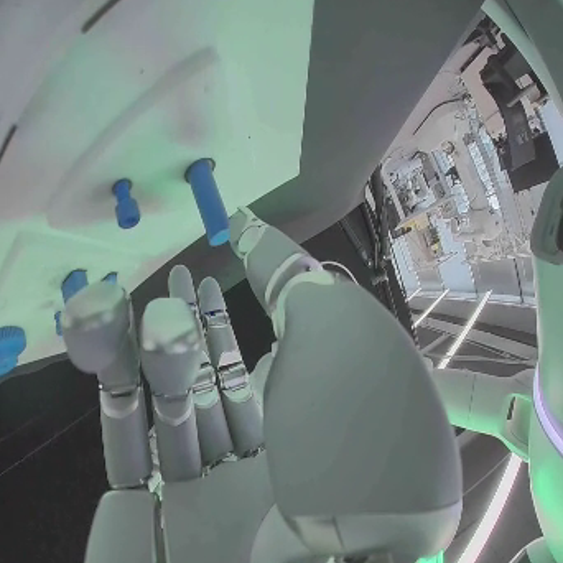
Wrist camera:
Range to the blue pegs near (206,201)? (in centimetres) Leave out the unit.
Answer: 12.8
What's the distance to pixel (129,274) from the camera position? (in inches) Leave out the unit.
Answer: 7.7
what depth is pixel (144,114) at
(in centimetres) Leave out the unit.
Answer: 8.0
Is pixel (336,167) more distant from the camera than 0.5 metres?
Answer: No.
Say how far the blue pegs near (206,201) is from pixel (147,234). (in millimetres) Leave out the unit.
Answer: 73
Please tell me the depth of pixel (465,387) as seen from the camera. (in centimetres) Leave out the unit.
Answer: 29.5
